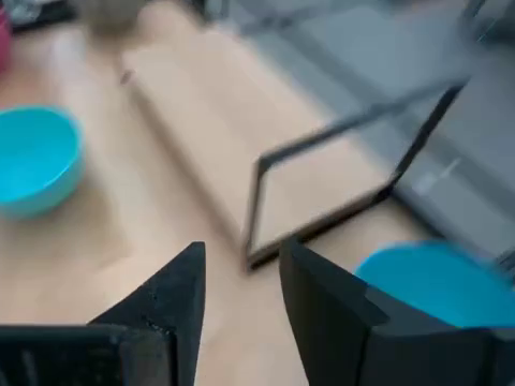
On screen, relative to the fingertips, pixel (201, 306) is lower.
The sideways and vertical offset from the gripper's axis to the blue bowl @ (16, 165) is 24.8 cm to the left and 5.9 cm down.
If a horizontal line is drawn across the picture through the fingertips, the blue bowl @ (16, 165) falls above it.
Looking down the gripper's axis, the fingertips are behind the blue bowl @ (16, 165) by 31.9 cm.
